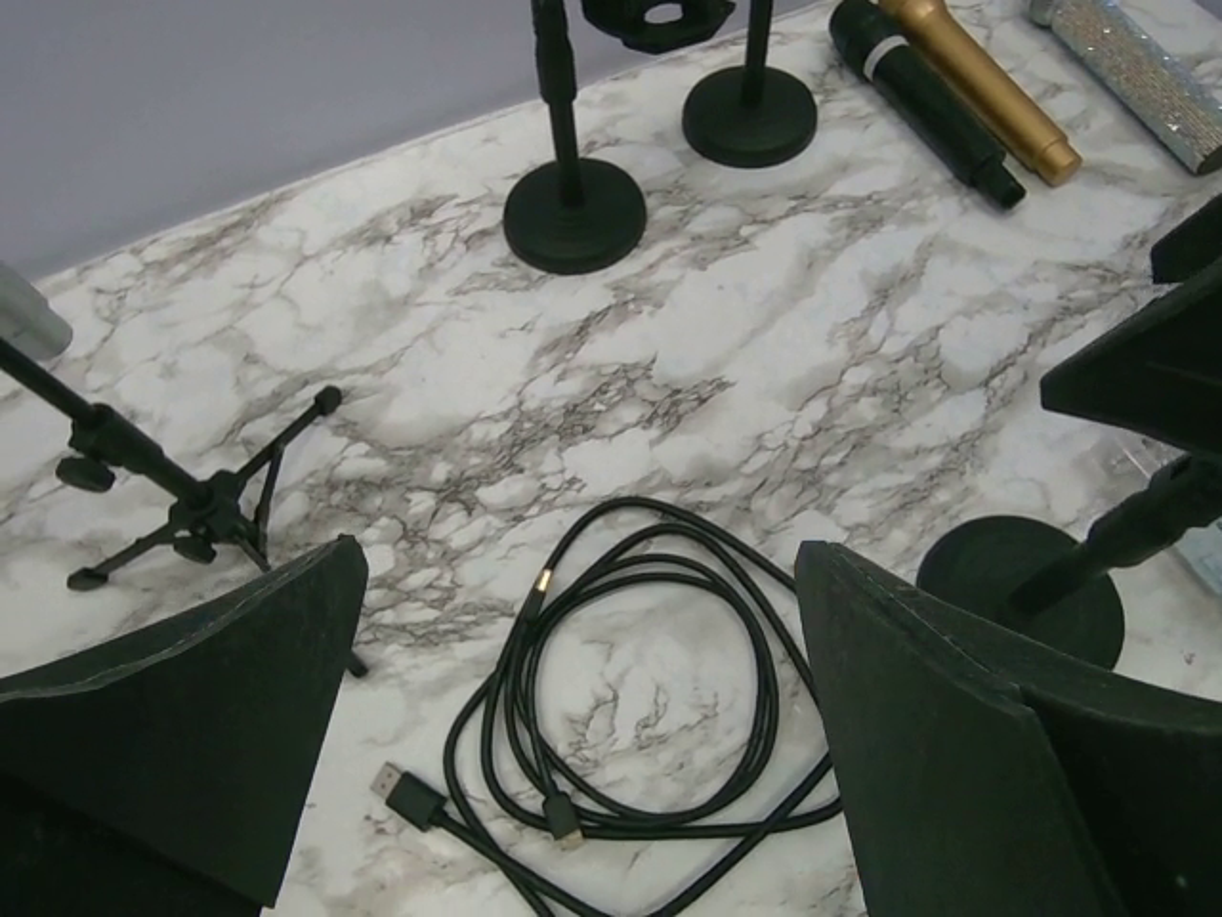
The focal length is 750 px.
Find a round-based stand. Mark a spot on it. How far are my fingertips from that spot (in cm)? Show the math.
Where the fingertips would meet: at (583, 562), depth ≈ 14.9 cm
Round-based stand: at (558, 237), depth ≈ 55.1 cm
Ahead = object depth − fingertip depth = 55.1 − 14.9 = 40.2 cm
Right of the fingertips ≈ -3.6 cm
Down from the fingertips ≈ -18.8 cm
Straight-line distance = √(ahead² + right² + down²) = √(40.2² + (-3.6)² + (-18.8)²) = 44.5 cm
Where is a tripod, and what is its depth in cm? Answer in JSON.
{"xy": [205, 520], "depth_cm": 40.4}
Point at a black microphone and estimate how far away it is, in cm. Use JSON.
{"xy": [867, 37], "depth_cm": 60.6}
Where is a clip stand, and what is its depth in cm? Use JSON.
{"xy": [749, 115], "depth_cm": 59.7}
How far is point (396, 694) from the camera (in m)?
0.423
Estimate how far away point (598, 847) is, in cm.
38.2
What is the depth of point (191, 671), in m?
0.088
